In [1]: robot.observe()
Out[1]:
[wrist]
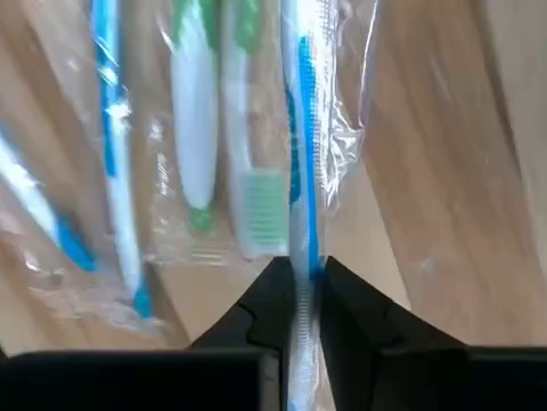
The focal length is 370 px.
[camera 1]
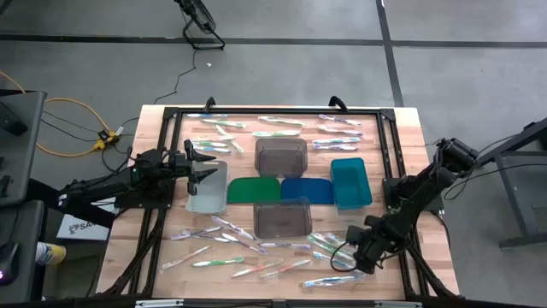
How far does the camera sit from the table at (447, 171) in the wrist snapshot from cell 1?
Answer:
about 118 millimeters
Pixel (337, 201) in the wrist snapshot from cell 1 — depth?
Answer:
about 127 millimeters
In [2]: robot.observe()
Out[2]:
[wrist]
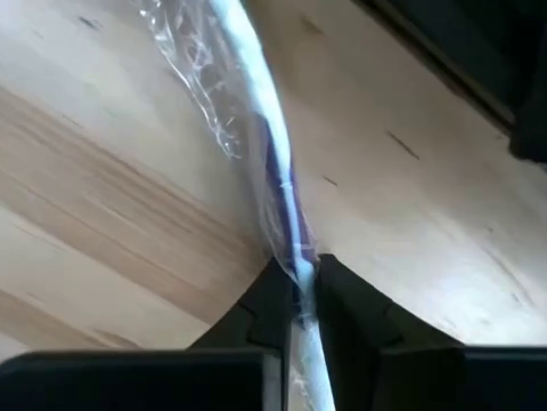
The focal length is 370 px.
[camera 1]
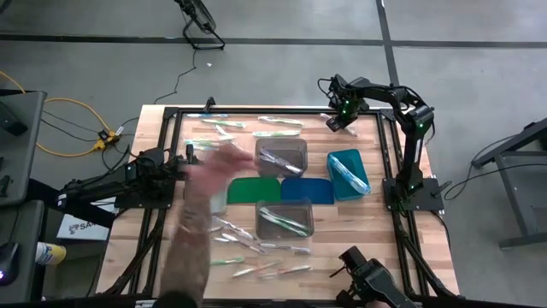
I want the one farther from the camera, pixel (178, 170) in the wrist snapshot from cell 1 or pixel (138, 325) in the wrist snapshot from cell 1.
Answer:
pixel (138, 325) in the wrist snapshot from cell 1
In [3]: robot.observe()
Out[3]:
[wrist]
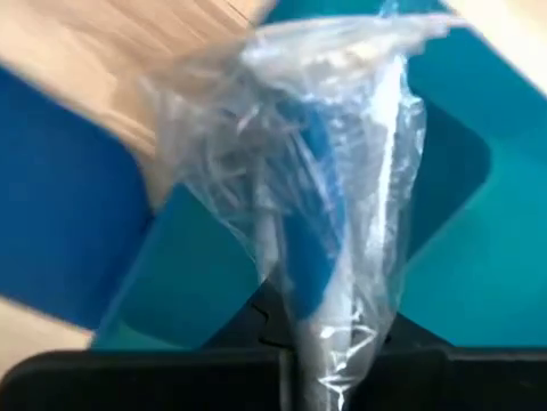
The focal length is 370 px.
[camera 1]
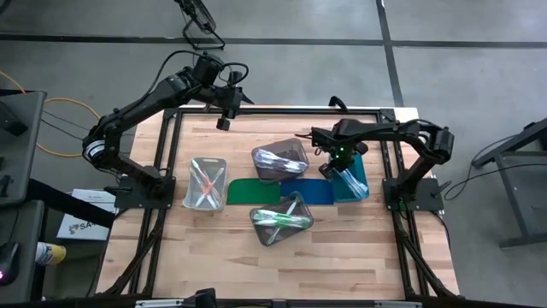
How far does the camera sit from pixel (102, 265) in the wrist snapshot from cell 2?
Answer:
about 102 millimeters
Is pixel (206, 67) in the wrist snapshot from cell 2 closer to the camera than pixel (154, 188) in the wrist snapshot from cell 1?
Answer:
yep
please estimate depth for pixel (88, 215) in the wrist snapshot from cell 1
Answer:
about 145 millimeters
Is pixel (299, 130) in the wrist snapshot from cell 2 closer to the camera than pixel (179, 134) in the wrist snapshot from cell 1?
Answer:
yep
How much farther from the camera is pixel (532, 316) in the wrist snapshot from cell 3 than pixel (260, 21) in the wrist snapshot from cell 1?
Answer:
83 millimeters
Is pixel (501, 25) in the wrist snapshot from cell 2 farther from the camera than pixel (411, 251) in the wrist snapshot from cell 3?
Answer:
nope
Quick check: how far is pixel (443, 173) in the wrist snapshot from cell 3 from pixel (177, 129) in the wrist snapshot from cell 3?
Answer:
about 108 millimeters
